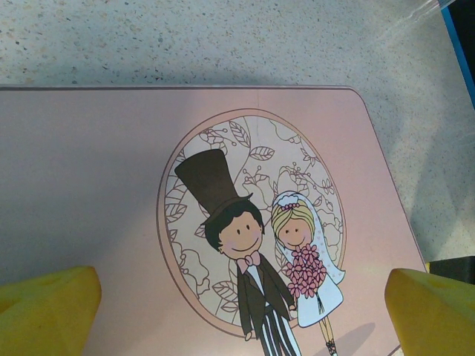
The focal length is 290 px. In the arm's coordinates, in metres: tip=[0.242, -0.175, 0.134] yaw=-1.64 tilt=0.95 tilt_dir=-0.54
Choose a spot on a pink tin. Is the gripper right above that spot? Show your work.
Pink tin: at (90, 186)
Spot straight below the gripper: (195, 282)
Offset right in the picture: about -0.047 m
Offset up in the picture: about 0.035 m
Picture right, in the arm's axes = (cos(yaw), sin(yaw)) = (cos(-1.64), sin(-1.64)) = (-0.069, -0.998)
Picture up, in the arm's axes = (-sin(yaw), cos(yaw)) = (0.998, -0.069)
Move = offset right * picture right + offset up * picture up = -0.047 * (-0.069, -0.998) + 0.035 * (0.998, -0.069) = (0.038, 0.044) m
Target = tip + move = (0.242, -0.175) + (0.038, 0.044) = (0.280, -0.131) m
Distance to move = sqrt(0.038^2 + 0.044^2) = 0.058 m
Lined up (within 0.02 m)? 0.058 >= 0.02, so no
